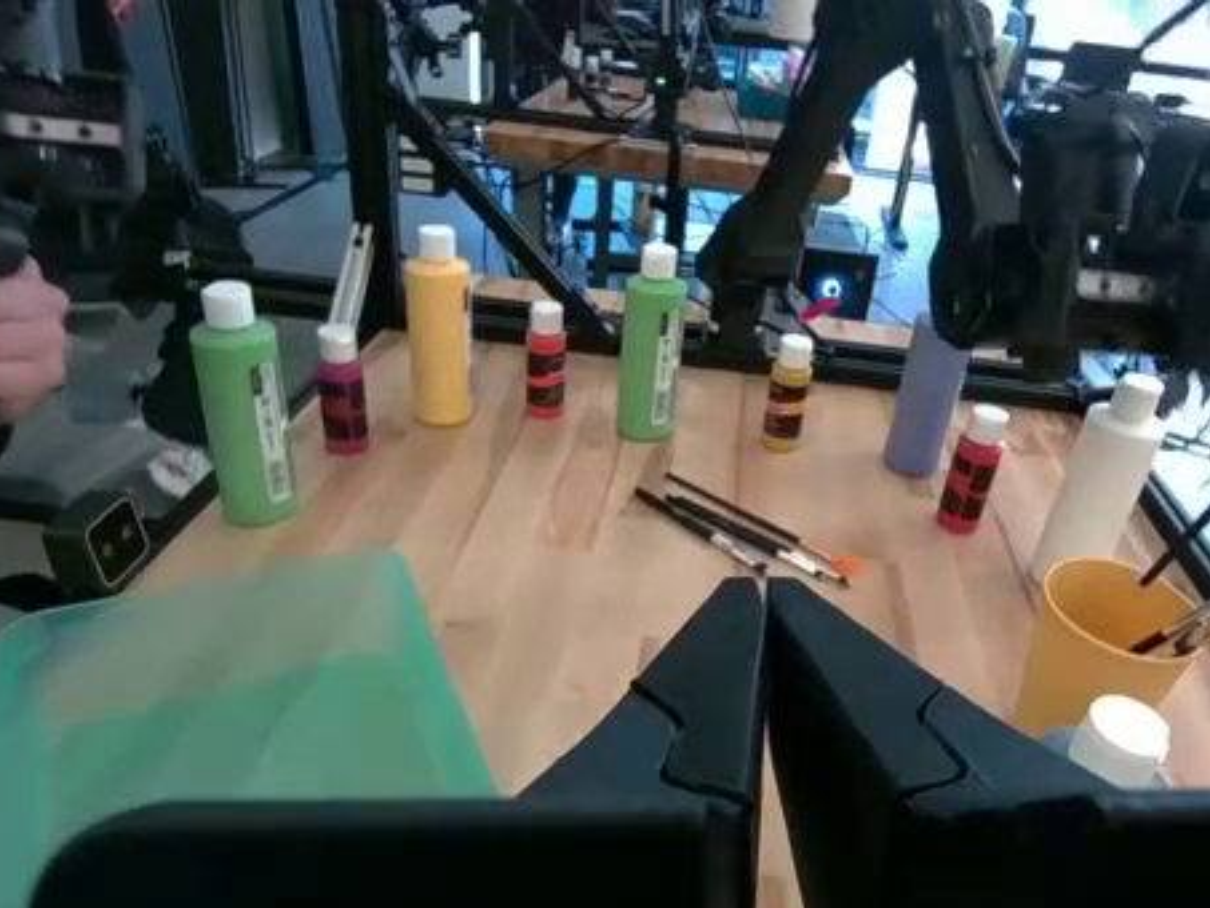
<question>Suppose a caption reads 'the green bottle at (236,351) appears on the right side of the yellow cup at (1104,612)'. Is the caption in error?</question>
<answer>yes</answer>
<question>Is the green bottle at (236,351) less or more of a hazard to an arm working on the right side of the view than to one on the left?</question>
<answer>less</answer>
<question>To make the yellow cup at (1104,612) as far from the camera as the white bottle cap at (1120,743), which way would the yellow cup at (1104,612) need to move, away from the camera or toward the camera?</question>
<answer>toward the camera</answer>
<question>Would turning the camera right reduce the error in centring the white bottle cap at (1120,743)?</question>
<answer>yes</answer>
